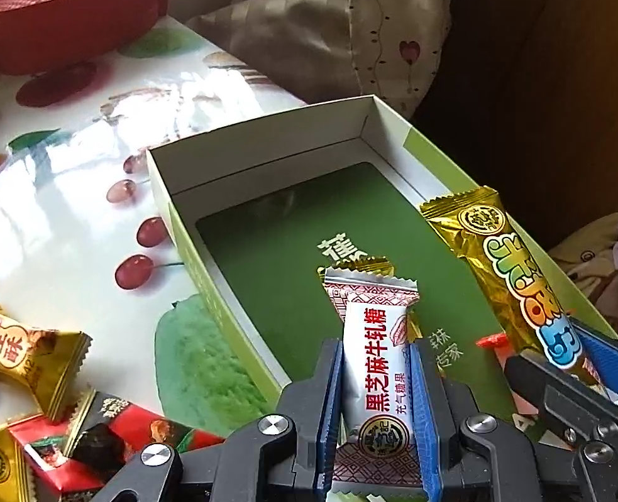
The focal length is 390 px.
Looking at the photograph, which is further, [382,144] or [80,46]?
[80,46]

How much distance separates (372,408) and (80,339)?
11.9 centimetres

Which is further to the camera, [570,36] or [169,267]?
[570,36]

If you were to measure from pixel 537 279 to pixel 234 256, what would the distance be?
13.5 cm

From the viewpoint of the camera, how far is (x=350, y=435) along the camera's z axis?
0.10m

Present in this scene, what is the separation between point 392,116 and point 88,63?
290 millimetres

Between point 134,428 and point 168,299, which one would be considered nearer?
point 134,428

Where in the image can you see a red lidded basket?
(73, 0)

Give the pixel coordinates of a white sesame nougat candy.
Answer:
[375, 352]

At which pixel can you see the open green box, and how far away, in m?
[274,158], 0.228 m

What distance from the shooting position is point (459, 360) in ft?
0.55

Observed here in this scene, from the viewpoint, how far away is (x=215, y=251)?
0.19 metres

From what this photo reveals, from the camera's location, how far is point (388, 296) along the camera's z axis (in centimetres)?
12.6

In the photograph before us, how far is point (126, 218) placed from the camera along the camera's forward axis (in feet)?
0.64

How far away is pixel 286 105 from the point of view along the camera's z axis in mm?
278

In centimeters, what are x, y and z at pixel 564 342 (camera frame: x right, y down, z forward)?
(8.9, 3.3, 11.1)

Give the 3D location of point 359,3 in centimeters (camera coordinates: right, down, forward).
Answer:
(6.1, -36.7, 48.5)

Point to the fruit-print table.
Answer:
(29, 220)

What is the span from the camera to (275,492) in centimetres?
6.8

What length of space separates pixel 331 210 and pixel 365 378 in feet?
0.41

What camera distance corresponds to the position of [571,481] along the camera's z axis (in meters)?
0.06
